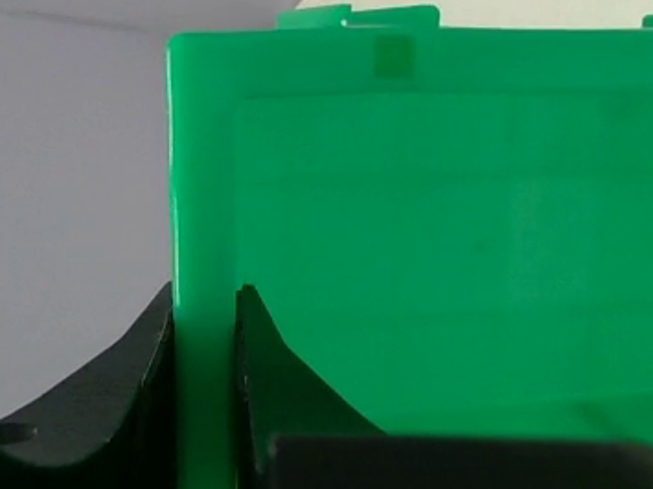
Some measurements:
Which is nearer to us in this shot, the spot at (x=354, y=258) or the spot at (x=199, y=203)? The spot at (x=199, y=203).
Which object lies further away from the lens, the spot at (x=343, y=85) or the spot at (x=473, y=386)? The spot at (x=473, y=386).
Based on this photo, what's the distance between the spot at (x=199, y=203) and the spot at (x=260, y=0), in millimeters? 532 millimeters.
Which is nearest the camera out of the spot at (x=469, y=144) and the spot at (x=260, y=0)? The spot at (x=469, y=144).
